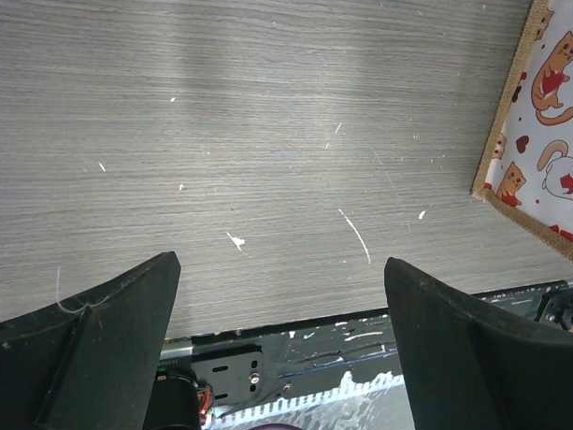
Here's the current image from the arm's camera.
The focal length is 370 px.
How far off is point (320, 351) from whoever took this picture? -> Roughly 41.1 cm.
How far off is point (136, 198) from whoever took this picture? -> Roughly 27.7 cm.
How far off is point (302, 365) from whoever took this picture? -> Roughly 41.0 cm.
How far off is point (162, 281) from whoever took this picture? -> Roughly 12.9 cm.
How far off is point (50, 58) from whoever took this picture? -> Roughly 22.4 cm.
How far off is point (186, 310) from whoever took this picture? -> Roughly 33.4 cm.
